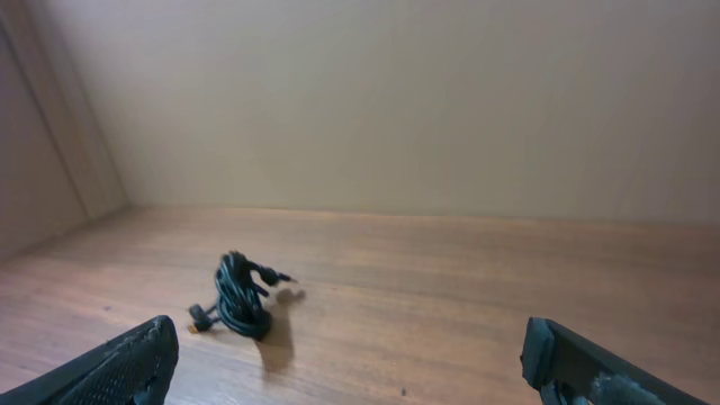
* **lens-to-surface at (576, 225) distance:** 0.550 m
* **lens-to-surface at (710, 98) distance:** 0.447 m
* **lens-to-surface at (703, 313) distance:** 0.360 m
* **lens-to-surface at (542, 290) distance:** 0.427 m
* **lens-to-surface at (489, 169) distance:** 0.590 m
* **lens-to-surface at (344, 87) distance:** 0.631 m
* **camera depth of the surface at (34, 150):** 0.820 m
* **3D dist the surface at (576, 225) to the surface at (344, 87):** 0.432 m
